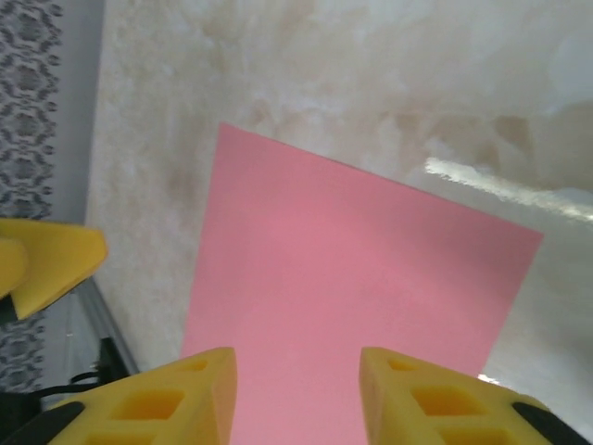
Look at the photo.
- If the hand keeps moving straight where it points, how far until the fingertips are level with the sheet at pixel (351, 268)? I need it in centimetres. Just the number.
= 6.3
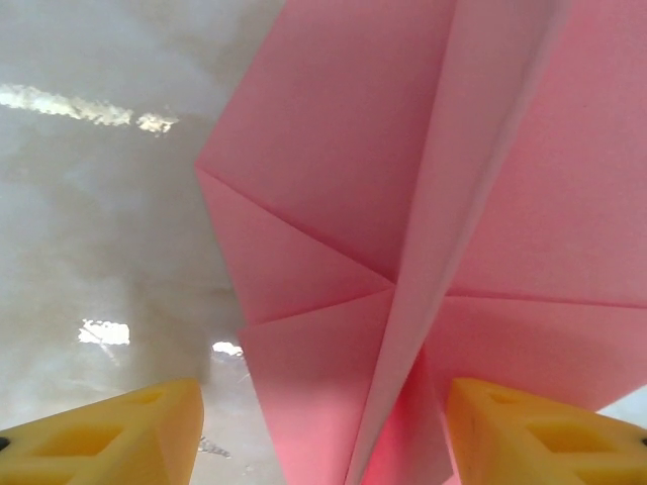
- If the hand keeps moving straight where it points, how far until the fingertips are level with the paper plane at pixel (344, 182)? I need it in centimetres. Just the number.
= 1.4
